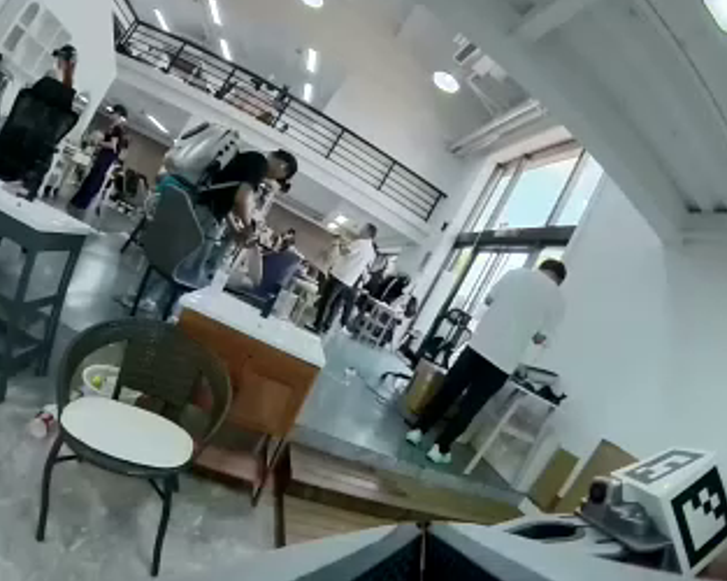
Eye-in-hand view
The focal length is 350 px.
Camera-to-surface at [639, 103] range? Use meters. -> 1.71 m
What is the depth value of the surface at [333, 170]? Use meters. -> 7.86 m
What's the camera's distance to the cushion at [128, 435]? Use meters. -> 0.94 m
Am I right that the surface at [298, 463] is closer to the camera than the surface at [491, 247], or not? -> Yes
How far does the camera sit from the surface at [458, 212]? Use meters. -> 7.24 m
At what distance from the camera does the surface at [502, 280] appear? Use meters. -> 2.40 m
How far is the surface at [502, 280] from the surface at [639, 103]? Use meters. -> 1.51 m
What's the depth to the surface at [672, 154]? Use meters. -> 1.86 m
